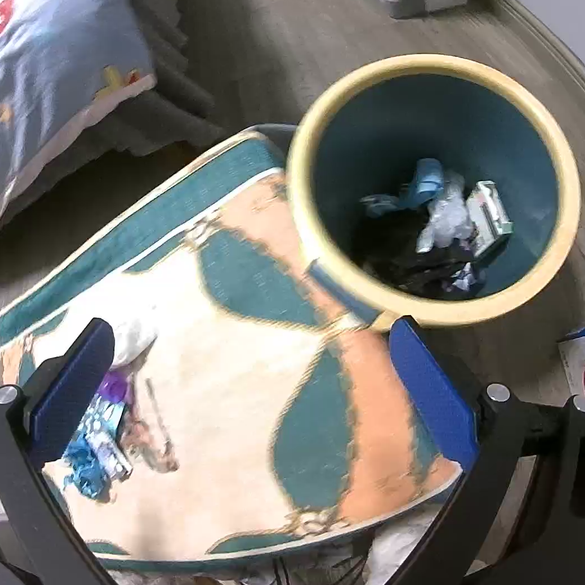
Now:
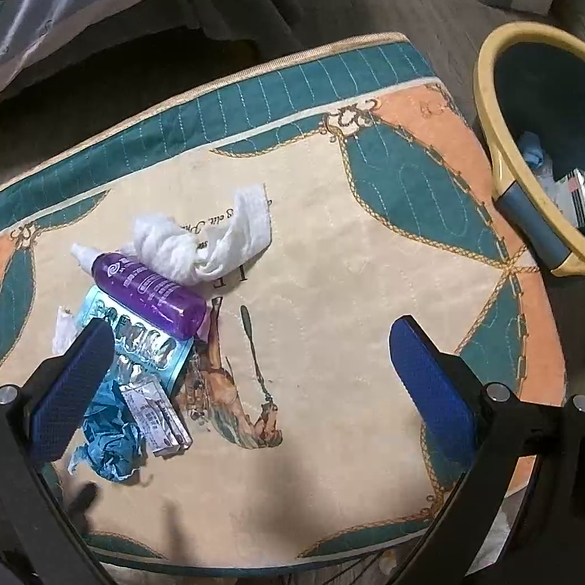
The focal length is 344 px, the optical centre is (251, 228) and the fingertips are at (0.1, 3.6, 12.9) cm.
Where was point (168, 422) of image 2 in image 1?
[115, 456]
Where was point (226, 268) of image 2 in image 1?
[130, 357]
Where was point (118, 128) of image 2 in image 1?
[66, 263]
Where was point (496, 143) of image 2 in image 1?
[299, 228]
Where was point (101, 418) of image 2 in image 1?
[77, 456]
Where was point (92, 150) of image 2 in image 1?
[53, 281]
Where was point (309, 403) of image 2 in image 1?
[191, 442]
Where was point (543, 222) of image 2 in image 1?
[345, 291]
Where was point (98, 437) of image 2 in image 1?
[78, 469]
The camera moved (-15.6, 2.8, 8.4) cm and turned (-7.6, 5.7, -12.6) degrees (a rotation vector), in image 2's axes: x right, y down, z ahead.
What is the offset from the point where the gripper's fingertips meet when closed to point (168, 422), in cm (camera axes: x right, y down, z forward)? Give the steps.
Same point in image 1: (115, 456)
Lens distortion: too large to triangulate
Depth by eye ≈ 20.2 cm
Right of the camera ≈ -5.6 cm
Down from the camera ≈ 13.2 cm
From the fingertips = (right, down, depth) - fingertips = (-5.6, 13.2, 20.2) - (0.1, 3.6, 12.9) = (-5.7, 9.6, 7.3) cm
Between the fingers? no
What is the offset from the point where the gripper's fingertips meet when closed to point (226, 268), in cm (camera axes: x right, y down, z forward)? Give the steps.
Same point in image 1: (130, 357)
Lens distortion: too large to triangulate
Depth by eye ≈ 22.4 cm
Right of the camera = (x - centre x) × depth / focal length = (226 - 251) × 22.4 / 344 = -1.6 cm
Down from the camera = (y - centre y) × depth / focal length = (268 - 228) × 22.4 / 344 = 2.6 cm
From the fingertips = (right, down, depth) - fingertips = (-1.6, 2.6, 22.4) - (0.1, 3.6, 12.9) = (-1.7, -1.0, 9.5) cm
Between the fingers? no
